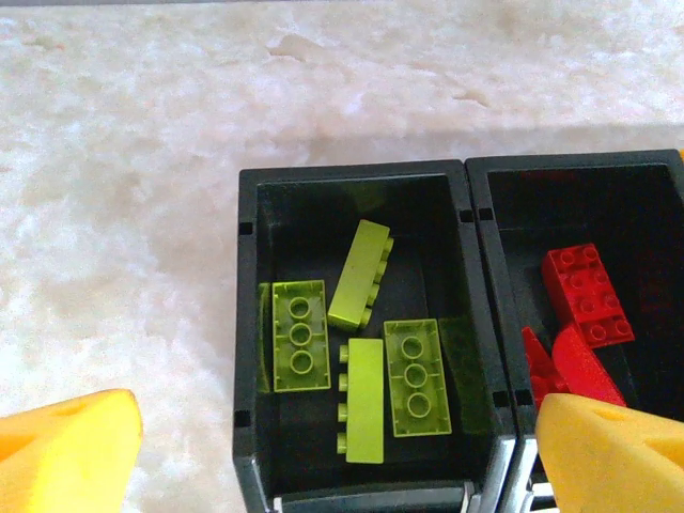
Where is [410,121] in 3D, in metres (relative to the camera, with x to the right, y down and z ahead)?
(0.060, -0.109, 0.330)

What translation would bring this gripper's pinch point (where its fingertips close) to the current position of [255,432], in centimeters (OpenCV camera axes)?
(-3.5, 4.0, 8.7)

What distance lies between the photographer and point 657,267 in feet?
0.77

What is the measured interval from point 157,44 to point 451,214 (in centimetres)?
29.8

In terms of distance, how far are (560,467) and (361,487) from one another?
0.14 m

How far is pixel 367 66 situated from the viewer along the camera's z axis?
0.35 metres

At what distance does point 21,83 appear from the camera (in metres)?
0.34

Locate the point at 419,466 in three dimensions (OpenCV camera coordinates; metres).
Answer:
(0.049, 0.120, 0.242)

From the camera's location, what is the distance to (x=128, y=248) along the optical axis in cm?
29.1

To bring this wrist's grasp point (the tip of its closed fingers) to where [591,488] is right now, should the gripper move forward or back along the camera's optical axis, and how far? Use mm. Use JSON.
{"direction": "back", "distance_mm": 18}

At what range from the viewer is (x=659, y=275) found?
23.4 centimetres

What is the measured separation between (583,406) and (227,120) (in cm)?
31.3

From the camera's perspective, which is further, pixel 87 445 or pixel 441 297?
pixel 441 297

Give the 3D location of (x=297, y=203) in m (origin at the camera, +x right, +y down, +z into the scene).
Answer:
(-0.021, -0.032, 0.240)

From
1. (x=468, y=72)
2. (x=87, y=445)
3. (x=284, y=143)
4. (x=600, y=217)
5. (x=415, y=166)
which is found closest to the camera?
(x=87, y=445)

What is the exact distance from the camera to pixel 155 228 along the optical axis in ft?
0.97

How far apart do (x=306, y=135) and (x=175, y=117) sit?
105 mm

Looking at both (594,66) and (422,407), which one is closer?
(422,407)

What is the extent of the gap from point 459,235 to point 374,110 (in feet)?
0.54

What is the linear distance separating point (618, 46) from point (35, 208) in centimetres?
48.9

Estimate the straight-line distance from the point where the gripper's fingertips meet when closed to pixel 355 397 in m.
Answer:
0.14

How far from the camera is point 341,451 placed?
0.726ft

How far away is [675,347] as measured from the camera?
0.23 meters

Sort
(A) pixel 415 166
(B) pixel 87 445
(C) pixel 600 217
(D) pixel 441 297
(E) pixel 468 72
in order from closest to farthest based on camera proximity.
(B) pixel 87 445 → (A) pixel 415 166 → (D) pixel 441 297 → (C) pixel 600 217 → (E) pixel 468 72

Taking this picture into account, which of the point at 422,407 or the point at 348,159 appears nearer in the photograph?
the point at 422,407

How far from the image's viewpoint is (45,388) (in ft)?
0.84

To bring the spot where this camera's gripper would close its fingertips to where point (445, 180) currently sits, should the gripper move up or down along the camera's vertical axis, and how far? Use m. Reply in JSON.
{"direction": "up", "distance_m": 0.077}
